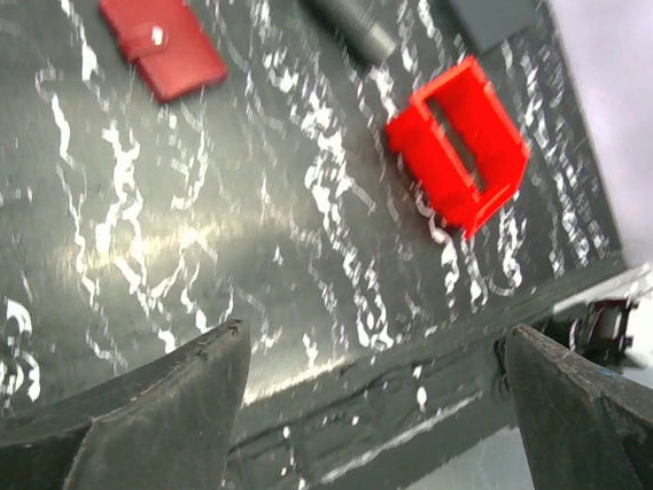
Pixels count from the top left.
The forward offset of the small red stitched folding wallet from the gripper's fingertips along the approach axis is 381 mm.
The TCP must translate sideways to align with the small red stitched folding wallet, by 204 mm to the left.
